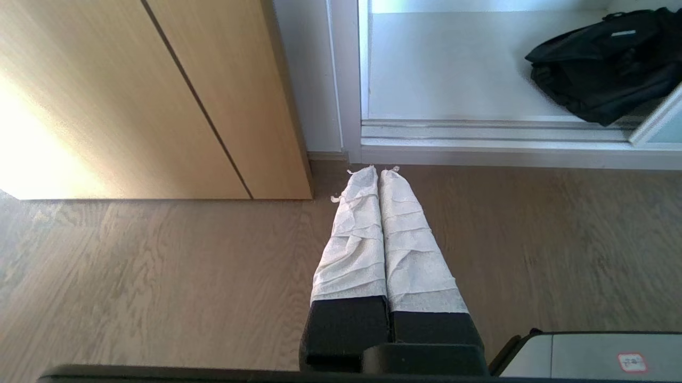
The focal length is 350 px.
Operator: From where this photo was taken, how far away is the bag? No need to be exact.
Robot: approximately 32 in
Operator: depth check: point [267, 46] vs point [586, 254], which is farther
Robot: point [586, 254]
